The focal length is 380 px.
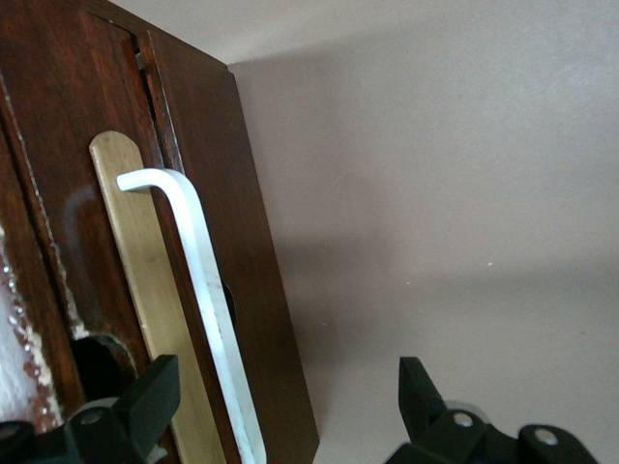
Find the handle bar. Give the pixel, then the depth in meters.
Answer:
[209,290], 0.173 meters

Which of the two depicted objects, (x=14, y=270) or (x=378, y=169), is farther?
(x=378, y=169)

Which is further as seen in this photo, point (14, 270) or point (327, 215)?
point (327, 215)

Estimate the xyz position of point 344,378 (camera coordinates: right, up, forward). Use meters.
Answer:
(0.029, -0.127, 0.333)

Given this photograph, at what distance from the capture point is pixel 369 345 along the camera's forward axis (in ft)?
1.055

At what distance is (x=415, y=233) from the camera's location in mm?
295

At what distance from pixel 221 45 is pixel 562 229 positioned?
0.299m

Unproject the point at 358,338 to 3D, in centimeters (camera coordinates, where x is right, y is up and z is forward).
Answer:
(4.0, -8.9, 32.4)

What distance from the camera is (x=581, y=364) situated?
277mm

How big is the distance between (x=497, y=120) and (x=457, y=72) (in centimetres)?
4.5

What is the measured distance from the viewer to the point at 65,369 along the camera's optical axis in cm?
13.5

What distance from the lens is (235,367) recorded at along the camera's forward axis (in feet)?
0.589

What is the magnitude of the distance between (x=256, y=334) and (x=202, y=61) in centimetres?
19.8

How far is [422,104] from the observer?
0.277 meters

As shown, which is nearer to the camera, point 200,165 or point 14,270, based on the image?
point 14,270

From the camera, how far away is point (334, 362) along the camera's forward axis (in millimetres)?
333

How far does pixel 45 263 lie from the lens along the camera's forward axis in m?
0.137

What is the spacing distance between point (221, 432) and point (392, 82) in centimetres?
26.0

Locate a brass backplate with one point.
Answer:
(155, 308)
